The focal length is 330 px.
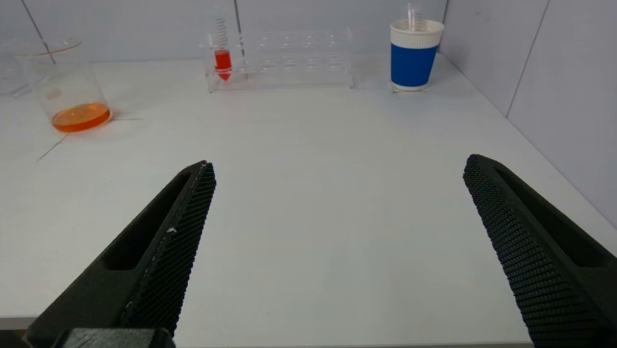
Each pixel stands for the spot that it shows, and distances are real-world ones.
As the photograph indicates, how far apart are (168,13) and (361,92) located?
41.2 cm

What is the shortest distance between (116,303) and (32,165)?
43.8 cm

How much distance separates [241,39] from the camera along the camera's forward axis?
0.672 meters

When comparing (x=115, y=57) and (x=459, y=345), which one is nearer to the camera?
(x=459, y=345)

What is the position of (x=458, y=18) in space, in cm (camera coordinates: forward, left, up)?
(59.1, -26.7, 27.6)

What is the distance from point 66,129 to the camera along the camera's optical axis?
0.456 metres

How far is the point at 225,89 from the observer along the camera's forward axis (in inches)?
21.87

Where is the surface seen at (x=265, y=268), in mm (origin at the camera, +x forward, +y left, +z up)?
(263, 34, -75)

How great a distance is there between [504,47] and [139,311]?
52.2cm

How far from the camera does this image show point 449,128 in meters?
0.430

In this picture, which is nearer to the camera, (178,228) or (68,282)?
(178,228)

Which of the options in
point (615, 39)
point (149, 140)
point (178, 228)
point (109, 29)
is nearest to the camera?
point (178, 228)

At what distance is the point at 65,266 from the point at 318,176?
239mm

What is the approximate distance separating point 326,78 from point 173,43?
1.130 ft

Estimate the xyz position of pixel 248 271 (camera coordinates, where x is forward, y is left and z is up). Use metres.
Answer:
(0.261, 0.047, -0.077)

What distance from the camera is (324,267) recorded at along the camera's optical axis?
0.858 feet

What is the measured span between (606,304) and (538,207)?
0.107 ft

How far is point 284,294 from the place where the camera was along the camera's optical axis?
0.798 ft

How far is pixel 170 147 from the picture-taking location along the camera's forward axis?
0.418 metres

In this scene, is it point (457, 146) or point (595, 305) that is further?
point (457, 146)

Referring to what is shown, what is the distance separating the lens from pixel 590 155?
1.014 feet

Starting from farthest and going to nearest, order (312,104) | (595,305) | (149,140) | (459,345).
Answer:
(312,104) → (149,140) → (459,345) → (595,305)

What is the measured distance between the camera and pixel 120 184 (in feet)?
1.183
